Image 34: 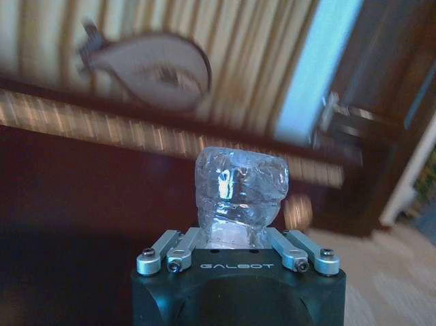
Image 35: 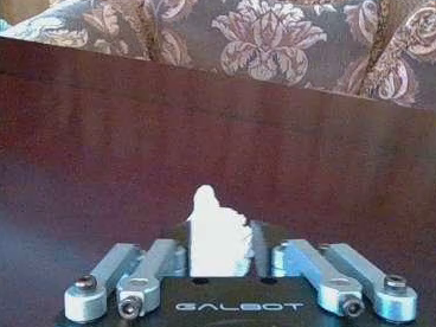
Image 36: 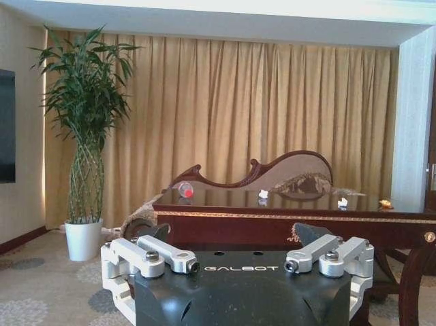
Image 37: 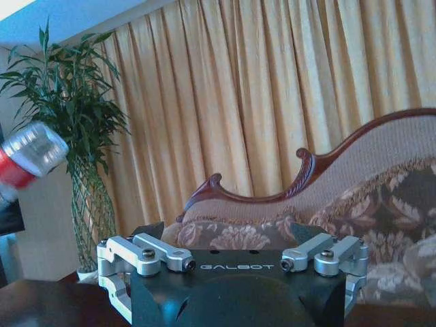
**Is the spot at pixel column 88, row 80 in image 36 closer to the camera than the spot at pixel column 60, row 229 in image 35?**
No.

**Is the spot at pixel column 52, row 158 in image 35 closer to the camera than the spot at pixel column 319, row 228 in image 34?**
Yes.

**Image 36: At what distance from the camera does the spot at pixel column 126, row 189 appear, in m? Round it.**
3.1 m.

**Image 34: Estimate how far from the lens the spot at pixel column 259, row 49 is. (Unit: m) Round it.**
2.1 m.

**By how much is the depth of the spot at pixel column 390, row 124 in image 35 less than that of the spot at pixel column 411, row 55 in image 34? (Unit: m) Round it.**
1.2 m.

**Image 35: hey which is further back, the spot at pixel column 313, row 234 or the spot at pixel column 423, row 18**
The spot at pixel column 423, row 18.

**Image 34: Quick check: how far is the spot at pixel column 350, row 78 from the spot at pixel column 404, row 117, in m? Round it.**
0.4 m.

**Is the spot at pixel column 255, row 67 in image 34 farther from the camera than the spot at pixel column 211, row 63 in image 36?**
No.

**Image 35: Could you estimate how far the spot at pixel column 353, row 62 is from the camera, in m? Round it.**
1.3 m.

